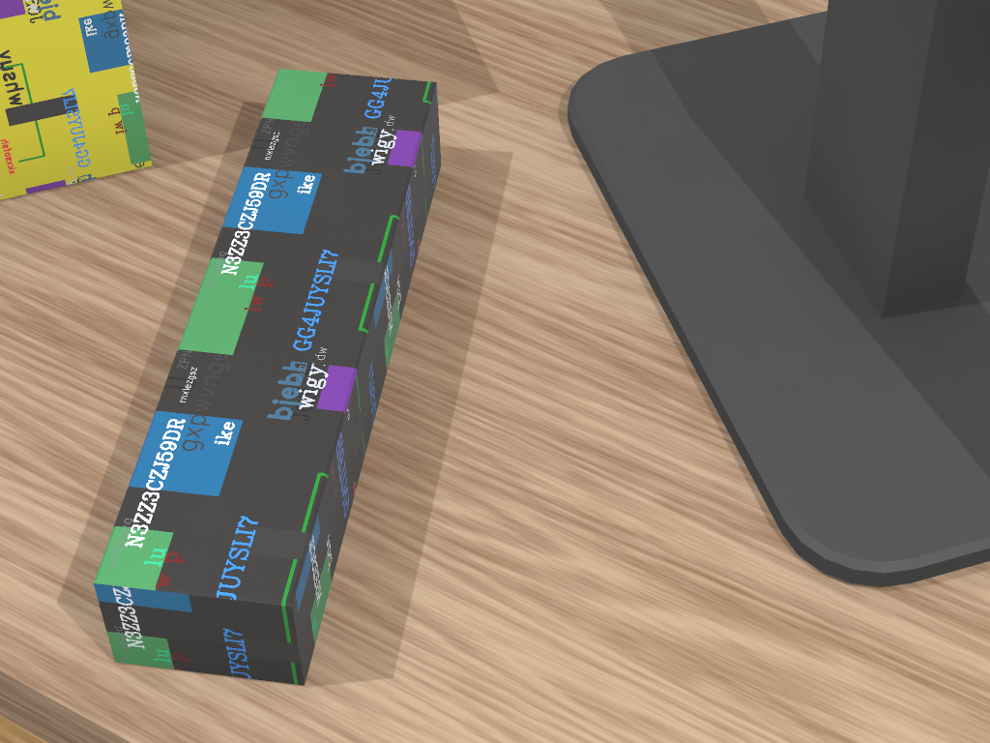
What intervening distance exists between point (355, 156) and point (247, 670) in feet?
0.534

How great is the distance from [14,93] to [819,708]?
0.298 meters

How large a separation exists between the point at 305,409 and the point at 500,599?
0.070 meters

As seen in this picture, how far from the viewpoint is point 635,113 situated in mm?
641

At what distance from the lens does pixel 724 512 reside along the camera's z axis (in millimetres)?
545

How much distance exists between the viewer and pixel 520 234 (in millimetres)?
619

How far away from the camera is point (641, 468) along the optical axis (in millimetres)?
556

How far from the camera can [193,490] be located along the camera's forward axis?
0.508 meters

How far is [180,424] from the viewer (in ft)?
1.717

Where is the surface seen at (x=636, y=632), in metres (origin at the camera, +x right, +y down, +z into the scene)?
(0.036, 0.067, 0.519)

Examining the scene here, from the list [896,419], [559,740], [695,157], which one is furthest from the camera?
[695,157]

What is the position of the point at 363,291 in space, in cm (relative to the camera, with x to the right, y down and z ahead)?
(-3.6, -2.2, 55.4)

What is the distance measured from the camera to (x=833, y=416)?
55.4 cm

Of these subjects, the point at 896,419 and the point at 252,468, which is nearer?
the point at 252,468

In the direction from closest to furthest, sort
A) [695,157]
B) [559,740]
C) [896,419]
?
1. [559,740]
2. [896,419]
3. [695,157]

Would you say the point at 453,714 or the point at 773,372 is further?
the point at 773,372

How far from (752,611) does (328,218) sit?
16.3cm

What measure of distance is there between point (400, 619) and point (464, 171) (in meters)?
0.173

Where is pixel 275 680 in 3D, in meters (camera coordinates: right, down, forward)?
(-0.055, 0.078, 0.509)

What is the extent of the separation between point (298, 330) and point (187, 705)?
0.105 meters

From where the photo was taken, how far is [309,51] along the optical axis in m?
0.681

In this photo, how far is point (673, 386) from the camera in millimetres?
576
